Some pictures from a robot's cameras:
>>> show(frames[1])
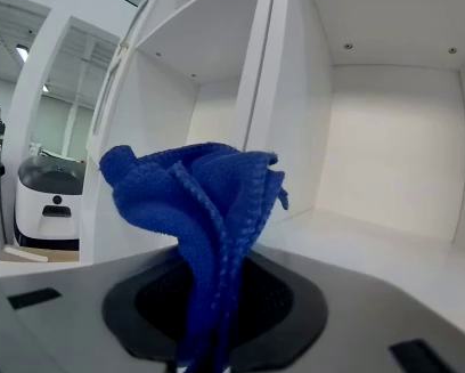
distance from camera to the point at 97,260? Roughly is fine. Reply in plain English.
40 cm or so.
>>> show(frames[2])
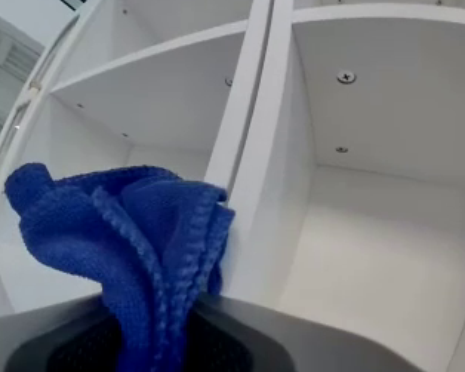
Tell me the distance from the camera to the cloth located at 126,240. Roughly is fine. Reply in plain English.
7 cm or so.
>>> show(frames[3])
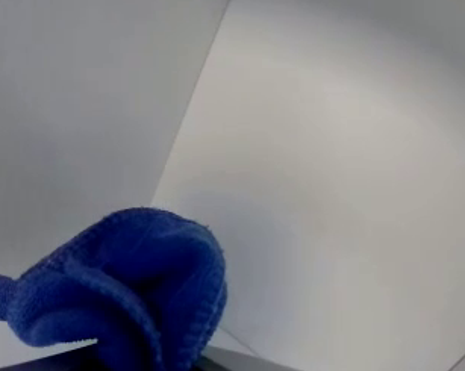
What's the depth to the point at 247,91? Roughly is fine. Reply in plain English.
Somewhere near 15 cm.
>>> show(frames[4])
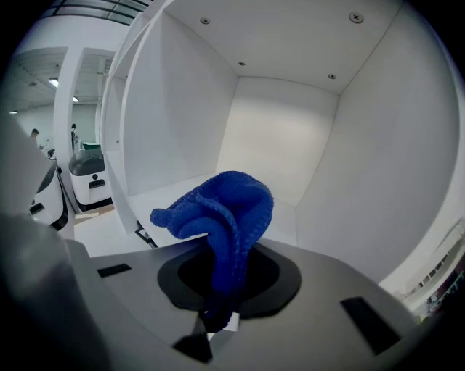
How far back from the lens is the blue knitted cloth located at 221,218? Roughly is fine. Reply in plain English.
Depth: 8 cm.
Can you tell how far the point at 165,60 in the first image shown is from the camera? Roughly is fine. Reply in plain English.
About 38 cm from the camera.
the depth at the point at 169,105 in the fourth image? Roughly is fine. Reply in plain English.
14 cm or so.
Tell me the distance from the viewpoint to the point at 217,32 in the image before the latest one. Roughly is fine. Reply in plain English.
It's roughly 15 cm from the lens.
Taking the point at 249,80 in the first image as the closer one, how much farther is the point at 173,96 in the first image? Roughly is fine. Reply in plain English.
Estimated 34 cm.
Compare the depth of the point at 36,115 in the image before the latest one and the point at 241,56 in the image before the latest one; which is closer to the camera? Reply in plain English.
The point at 36,115 in the image before the latest one is in front.
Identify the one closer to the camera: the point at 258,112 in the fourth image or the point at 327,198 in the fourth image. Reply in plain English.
The point at 327,198 in the fourth image is nearer the lens.
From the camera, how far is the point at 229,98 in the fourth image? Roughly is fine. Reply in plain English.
Roughly 25 cm from the viewpoint.
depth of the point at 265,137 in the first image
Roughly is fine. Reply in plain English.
The camera is 11 cm from the point at 265,137 in the first image.
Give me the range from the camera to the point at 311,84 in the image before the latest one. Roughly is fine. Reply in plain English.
I'd estimate 14 cm.
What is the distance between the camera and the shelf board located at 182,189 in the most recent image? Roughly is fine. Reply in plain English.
22 cm or so.
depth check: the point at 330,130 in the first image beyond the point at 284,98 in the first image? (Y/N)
Y
